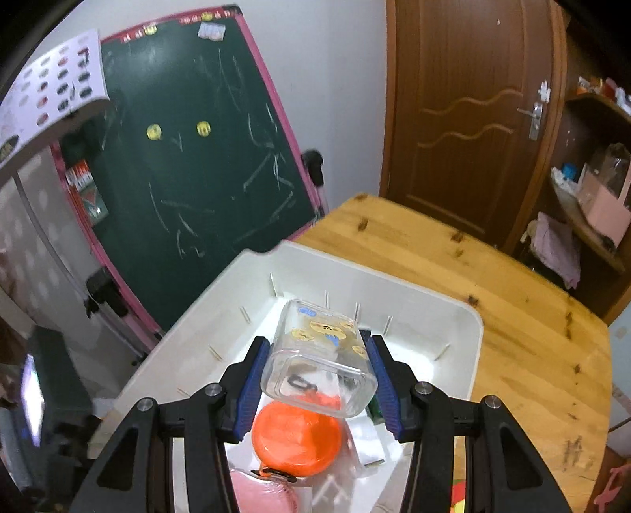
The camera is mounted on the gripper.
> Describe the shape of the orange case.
Round
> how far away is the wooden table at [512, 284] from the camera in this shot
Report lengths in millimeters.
roughly 312 mm
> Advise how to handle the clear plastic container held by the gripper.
Grip it gently by its sides so the thin plastic doesn't get crushed.
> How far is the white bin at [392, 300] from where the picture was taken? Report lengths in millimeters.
roughly 233 mm
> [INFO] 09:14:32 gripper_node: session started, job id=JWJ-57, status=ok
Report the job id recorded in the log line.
The job id is JWJ-57.
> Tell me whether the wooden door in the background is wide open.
No, the door looks closed.
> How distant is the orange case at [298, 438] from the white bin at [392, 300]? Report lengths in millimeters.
roughly 154 mm
